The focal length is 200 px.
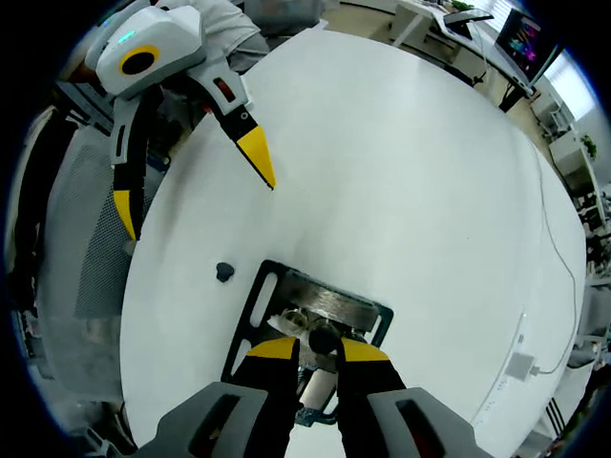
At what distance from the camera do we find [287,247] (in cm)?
19.2

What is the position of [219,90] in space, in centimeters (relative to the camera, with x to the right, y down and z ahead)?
(-6.8, -11.0, 10.1)

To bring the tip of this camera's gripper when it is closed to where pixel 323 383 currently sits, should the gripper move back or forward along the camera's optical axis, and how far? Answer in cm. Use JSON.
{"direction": "forward", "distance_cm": 2.3}

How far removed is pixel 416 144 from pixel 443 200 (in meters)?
0.079

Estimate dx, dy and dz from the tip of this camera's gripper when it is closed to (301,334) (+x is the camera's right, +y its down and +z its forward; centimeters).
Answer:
(-1.3, 0.3, 0.9)

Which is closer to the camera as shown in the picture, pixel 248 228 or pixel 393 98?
pixel 248 228

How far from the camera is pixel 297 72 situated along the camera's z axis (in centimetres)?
23.0

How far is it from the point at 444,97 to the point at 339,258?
0.344 meters

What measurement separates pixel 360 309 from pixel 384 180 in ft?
0.453

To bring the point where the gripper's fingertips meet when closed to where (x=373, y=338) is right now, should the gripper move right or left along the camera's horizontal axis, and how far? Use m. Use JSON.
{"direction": "right", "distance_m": 0.054}

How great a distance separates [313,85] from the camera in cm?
22.5

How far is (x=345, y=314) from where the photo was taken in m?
0.141

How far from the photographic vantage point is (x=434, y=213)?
19.9 cm

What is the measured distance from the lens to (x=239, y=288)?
0.609ft

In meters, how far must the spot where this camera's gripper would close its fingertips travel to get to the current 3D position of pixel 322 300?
0.028

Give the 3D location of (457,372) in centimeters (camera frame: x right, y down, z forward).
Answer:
(18.3, 16.5, 17.2)

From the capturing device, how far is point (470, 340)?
178 millimetres

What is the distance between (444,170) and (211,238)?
0.287m

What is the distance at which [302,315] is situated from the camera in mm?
137

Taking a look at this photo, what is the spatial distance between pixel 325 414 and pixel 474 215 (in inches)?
11.62

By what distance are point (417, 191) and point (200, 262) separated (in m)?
0.250

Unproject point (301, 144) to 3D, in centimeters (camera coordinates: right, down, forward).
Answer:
(-1.5, -11.2, 20.8)

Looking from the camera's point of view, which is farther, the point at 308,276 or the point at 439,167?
the point at 439,167

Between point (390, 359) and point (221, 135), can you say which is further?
point (221, 135)

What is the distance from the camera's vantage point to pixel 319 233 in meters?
0.194
